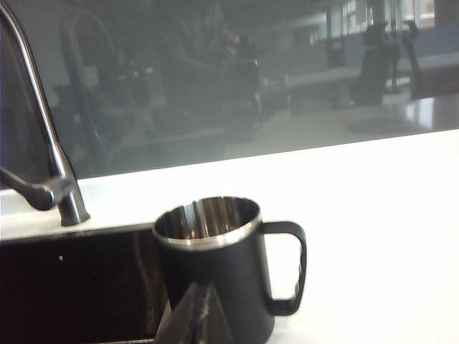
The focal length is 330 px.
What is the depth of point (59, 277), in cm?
51.0
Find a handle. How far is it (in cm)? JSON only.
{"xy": [280, 307], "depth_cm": 25.9}
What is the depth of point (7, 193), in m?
0.617
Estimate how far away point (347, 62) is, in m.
0.572
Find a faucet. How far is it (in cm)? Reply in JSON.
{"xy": [61, 191], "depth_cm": 51.4}
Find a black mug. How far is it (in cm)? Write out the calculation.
Position in the image: (188, 229)
Endpoints: (154, 224), (300, 300)
Span in the image = sqrt((300 - 154)**2 + (300 - 224)**2) = 165 px
Actual span ~ 12.7 cm
Distance from the camera = focal length * actual span / span in the image = 330 * 12.7 / 165 = 25.4 cm
